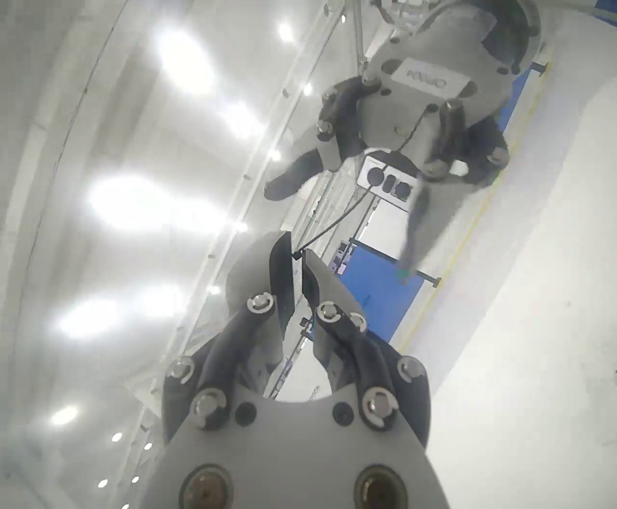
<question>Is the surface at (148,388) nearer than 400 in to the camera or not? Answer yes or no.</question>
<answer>Yes</answer>
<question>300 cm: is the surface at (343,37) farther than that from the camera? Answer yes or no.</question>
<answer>Yes</answer>
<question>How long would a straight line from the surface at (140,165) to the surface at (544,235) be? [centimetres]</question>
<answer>The distance is about 422.1 cm.</answer>
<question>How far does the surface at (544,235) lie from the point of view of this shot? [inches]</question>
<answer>The depth is 16.5 in.</answer>
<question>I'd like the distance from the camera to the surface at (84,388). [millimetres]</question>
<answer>Its depth is about 3679 mm.</answer>
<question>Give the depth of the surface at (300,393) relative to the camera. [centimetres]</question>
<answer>I'd say 349.8 cm.</answer>
